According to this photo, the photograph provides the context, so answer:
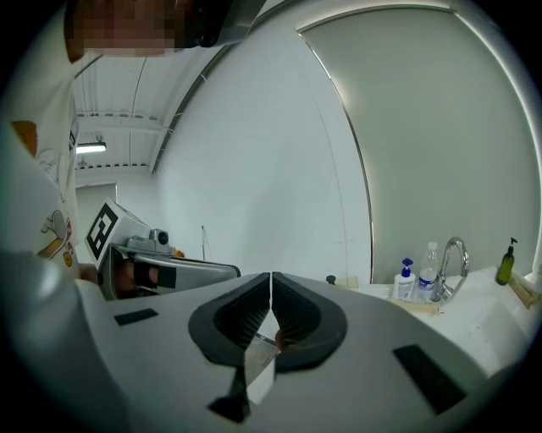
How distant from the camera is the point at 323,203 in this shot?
0.486 metres

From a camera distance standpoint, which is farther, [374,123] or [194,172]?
[194,172]

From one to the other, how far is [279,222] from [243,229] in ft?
0.875

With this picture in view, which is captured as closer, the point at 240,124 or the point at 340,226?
the point at 340,226

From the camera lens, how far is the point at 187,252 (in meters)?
1.484

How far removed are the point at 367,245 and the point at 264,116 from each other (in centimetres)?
77.6

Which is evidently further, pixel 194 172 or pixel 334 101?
pixel 194 172

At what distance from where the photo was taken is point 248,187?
2.320ft

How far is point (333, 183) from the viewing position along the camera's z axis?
0.455 m

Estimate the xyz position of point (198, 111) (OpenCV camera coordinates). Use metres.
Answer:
(-0.751, -1.069, 0.997)

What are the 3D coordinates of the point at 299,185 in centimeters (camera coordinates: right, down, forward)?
(11.9, -12.5, 53.4)

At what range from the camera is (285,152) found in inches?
21.69

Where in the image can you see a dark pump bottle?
(506, 262)

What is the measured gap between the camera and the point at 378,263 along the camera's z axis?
409 mm

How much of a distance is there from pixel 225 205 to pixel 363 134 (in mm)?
858

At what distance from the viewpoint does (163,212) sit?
212.0 centimetres

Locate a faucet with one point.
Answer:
(455, 264)

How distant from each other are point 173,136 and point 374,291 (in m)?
2.613

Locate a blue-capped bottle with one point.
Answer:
(405, 280)

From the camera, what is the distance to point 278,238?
0.631m
